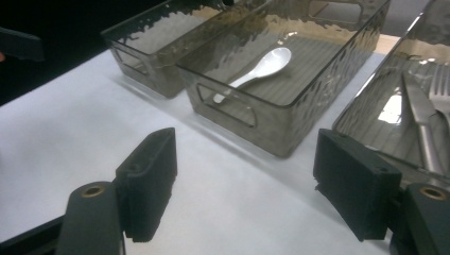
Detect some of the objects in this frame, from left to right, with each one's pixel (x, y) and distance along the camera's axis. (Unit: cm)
- gray transparent plastic bin: [146, 47]; 44.2 cm
- white spoon: [272, 63]; 33.7 cm
- gray transparent plastic bin: [329, 41]; 38.0 cm
- gray transparent plastic bin: [379, 118]; 25.8 cm
- silver knife: [421, 108]; 25.4 cm
- silver fork: [439, 88]; 27.4 cm

